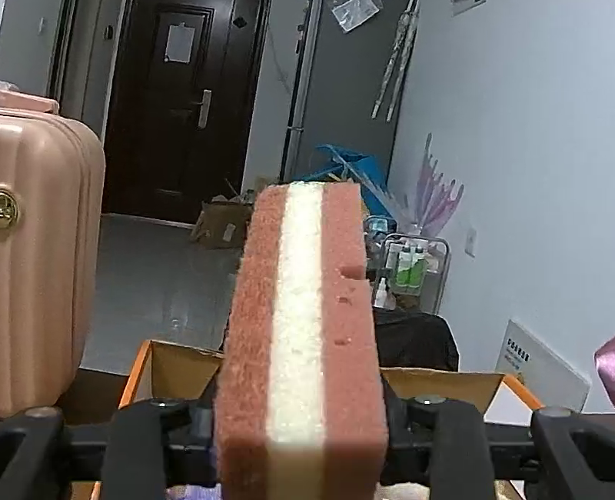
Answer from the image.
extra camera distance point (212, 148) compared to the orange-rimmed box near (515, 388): 4.2 m
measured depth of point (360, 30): 2.9 m
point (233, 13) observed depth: 4.5 m
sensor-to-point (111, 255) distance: 3.6 m
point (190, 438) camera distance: 0.1 m
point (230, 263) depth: 3.9 m
